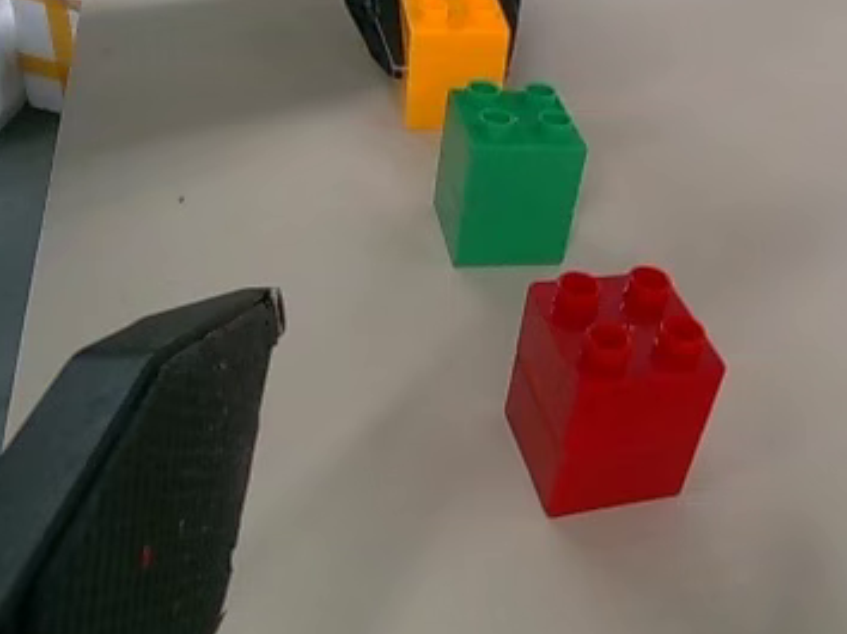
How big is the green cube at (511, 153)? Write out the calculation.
Physical size ≈ 4.8 cm
Edge pixels: (507, 264), (514, 89)
Apparent size = √((514 − 507)² + (264 − 89)²) = 175 px
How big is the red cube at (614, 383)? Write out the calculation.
Physical size ≈ 4.7 cm
Edge pixels: (597, 278), (634, 500)
Apparent size = √((634 − 597)² + (500 − 278)²) = 225 px
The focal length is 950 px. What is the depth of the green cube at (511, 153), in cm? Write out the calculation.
Depth = focal length × physical size / apparent size = 950 × 4.8 / 175 = 26.1 cm
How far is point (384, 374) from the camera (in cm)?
21.8
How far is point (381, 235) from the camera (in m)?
0.26
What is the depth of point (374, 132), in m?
0.30
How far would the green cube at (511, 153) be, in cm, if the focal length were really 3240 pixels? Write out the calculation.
Depth = focal length × physical size / apparent size = 3240 × 4.8 / 175 = 88.9 cm
